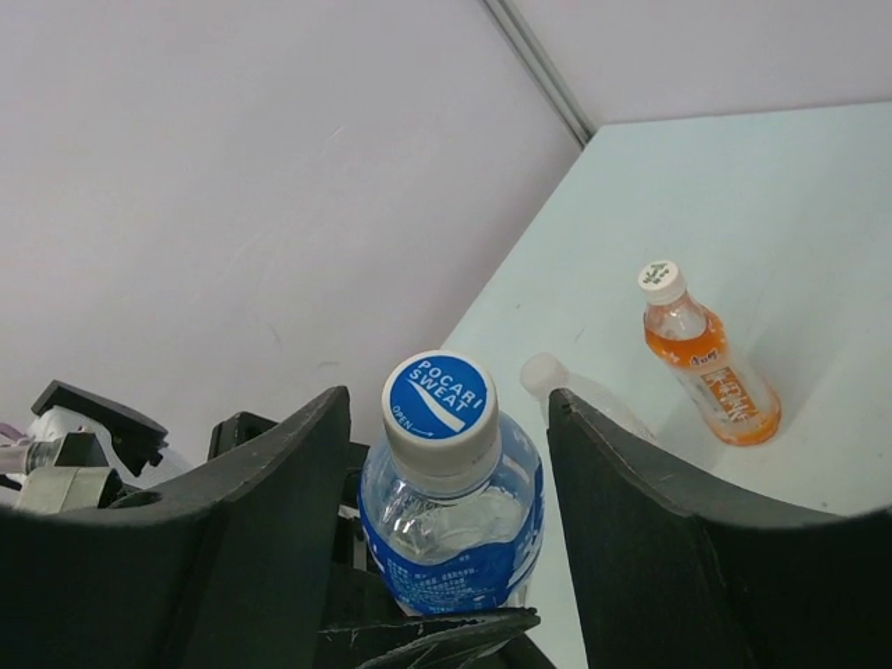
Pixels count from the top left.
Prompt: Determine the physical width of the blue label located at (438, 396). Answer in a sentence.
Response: The width across the blue label located at (438, 396) works out to 2.4 centimeters.

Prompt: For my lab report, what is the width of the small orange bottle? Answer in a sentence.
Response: The small orange bottle is roughly 4.6 centimeters across.

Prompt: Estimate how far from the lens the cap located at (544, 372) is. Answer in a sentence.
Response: Looking through the camera, the cap located at (544, 372) is about 39.3 centimeters away.

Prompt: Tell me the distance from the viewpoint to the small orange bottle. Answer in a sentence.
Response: From the look of it, the small orange bottle is 43.8 centimeters from the camera.

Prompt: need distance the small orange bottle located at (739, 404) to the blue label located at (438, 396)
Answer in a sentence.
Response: The distance of the small orange bottle located at (739, 404) from the blue label located at (438, 396) is about 38.5 centimeters.

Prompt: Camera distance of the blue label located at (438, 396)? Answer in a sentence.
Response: Along the camera's viewing axis, the blue label located at (438, 396) is 13.6 centimeters out.

